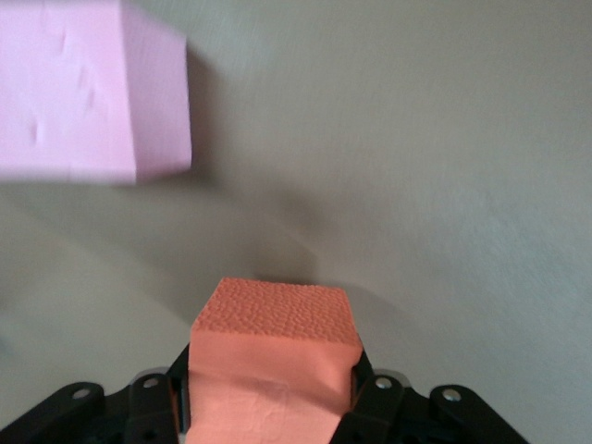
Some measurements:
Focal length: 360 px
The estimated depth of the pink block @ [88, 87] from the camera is 13 cm.
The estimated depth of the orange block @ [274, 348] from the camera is 12 cm.
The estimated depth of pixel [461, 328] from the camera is 20 cm.
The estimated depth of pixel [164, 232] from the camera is 20 cm.
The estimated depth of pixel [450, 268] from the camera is 19 cm.
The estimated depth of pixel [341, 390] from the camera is 12 cm.
